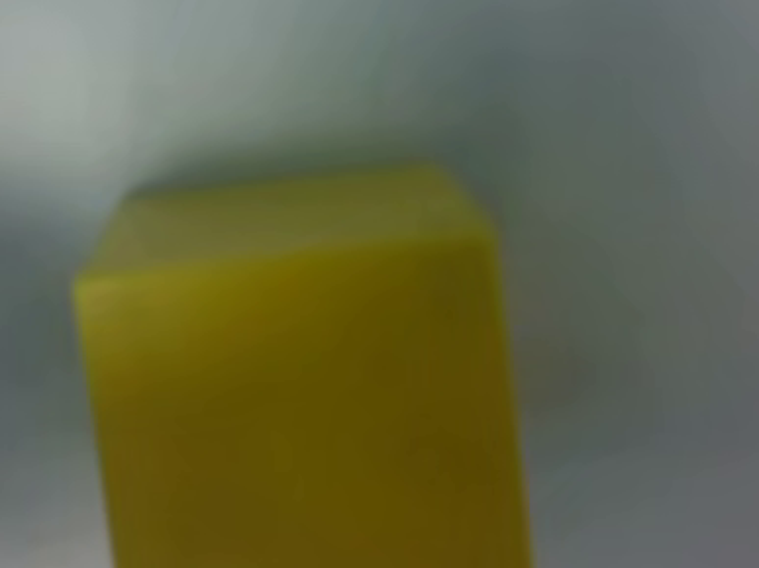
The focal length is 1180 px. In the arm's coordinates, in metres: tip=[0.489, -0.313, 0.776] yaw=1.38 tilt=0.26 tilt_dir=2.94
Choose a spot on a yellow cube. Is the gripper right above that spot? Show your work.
Yellow cube: at (306, 406)
Where the gripper would land: (320, 478)
Gap right in the image ≈ -0.001 m
Gap up in the image ≈ 0.009 m
Image right, in the arm's axes = (cos(yaw), sin(yaw)) = (cos(1.38), sin(1.38)) = (0.190, 0.982)
Image up, in the arm's axes = (-sin(yaw), cos(yaw)) = (-0.982, 0.190)
Move = gap right · image right + gap up · image up = -0.001 · (0.190, 0.982) + 0.009 · (-0.982, 0.190) = (-0.009, 0.001) m
New position = tip + move = (0.489, -0.313) + (-0.009, 0.001) = (0.480, -0.312) m
Distance to move = √((-0.009)² + 0.001²) = 0.009 m
Lined up (within 0.02 m)? 0.009 < 0.02, so yes
